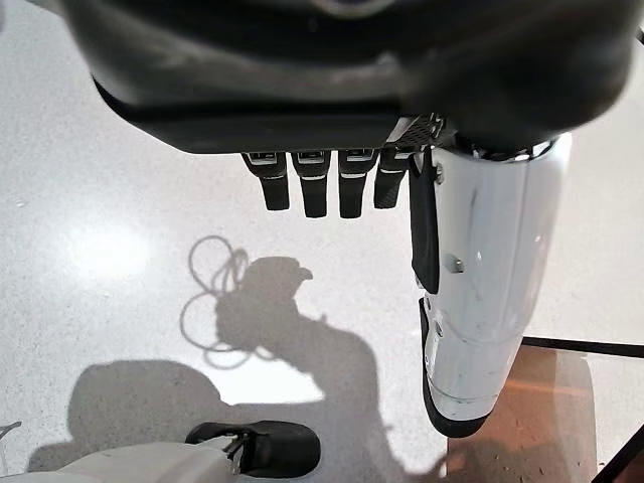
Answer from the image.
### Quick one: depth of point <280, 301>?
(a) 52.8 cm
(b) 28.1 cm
(a) 52.8 cm

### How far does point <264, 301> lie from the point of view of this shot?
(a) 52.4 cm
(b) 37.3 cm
(a) 52.4 cm

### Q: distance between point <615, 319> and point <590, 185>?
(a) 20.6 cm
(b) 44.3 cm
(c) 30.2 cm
(c) 30.2 cm

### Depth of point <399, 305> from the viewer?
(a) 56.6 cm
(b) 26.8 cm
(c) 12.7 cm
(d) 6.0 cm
(a) 56.6 cm

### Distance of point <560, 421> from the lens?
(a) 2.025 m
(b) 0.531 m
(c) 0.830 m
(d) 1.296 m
(b) 0.531 m

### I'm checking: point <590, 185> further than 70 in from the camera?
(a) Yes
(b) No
(b) No

